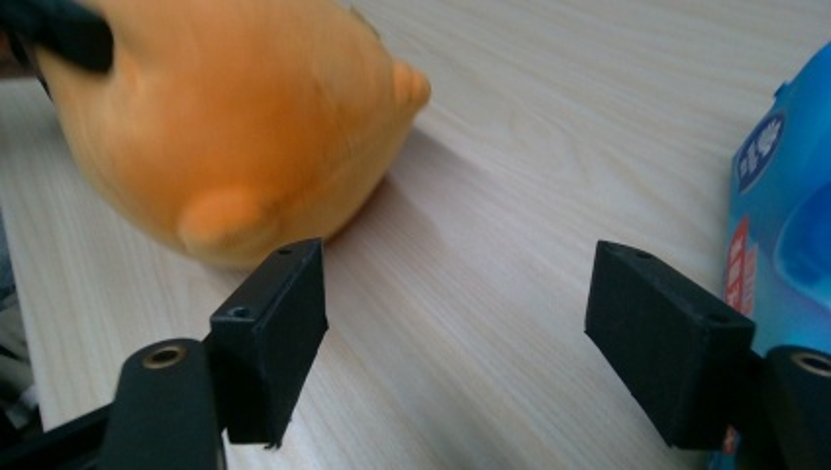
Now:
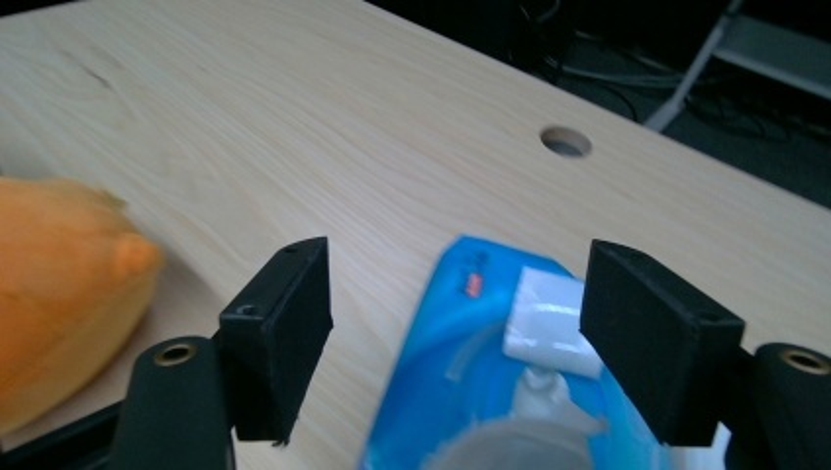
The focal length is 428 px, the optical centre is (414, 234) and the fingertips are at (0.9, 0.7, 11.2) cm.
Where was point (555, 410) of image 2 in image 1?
out of view
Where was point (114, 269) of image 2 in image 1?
[395, 91]
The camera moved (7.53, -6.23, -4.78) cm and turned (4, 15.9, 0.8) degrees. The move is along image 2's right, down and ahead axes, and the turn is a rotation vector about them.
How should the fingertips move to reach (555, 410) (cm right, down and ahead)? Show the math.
In image 1: out of view, so can't triangulate
Depth by eye ≈ 15.8 cm
Right of the camera = (x − centre x) × depth / focal length = (555 − 414) × 15.8 / 428 = 5.2 cm
Down from the camera = (y − centre y) × depth / focal length = (410 − 234) × 15.8 / 428 = 6.5 cm
Offset = (right, down, depth) − fingertips = (5.2, 6.5, 15.8) − (0.9, 0.7, 11.2) = (4.3, 5.8, 4.6) cm
Would closing now pinch that exact spot? no
